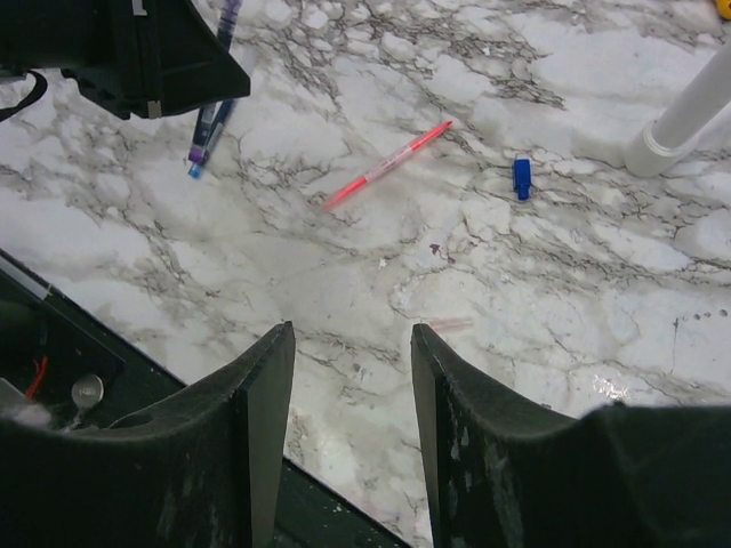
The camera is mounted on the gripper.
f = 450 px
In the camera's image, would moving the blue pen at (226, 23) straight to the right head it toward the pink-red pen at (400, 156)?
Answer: yes
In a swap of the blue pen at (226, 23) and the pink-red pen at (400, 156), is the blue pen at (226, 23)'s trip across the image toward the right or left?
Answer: right
